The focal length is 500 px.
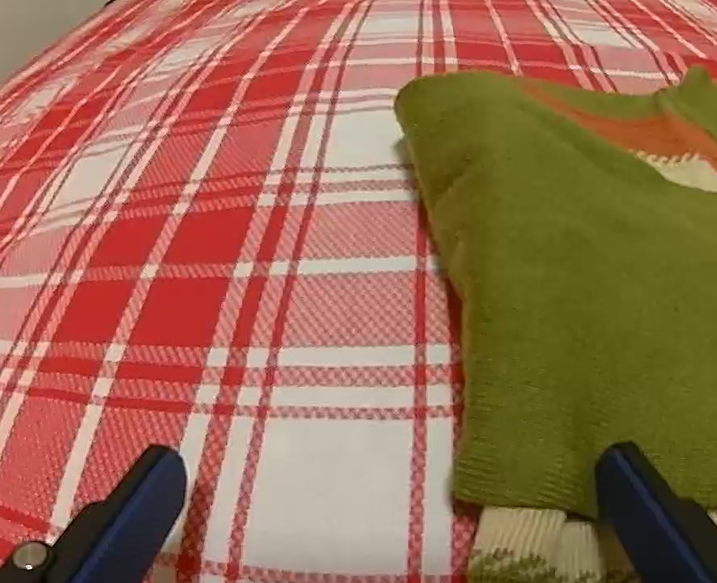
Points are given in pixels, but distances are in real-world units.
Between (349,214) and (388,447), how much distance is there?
0.309ft

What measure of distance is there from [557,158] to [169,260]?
0.145m

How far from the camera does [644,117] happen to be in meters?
0.200

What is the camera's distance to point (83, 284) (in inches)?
7.18

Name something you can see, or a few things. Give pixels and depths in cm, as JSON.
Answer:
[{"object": "red plaid bed", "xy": [158, 257], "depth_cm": 18.5}]

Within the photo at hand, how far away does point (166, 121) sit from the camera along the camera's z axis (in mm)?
268

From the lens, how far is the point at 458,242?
5.60 inches

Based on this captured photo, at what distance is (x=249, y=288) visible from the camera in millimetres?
167

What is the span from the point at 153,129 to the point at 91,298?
0.132 m

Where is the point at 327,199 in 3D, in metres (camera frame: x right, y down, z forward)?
(-0.012, -0.036, 0.193)

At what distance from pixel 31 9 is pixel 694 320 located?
195.1 cm

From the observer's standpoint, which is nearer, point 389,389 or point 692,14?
point 389,389

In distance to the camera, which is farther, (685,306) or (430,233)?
(430,233)

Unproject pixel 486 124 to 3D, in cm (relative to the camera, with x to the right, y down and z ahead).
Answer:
(4.1, -5.5, 15.1)

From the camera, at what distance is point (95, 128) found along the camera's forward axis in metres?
0.288

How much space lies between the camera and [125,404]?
0.462ft

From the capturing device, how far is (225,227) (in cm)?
19.1
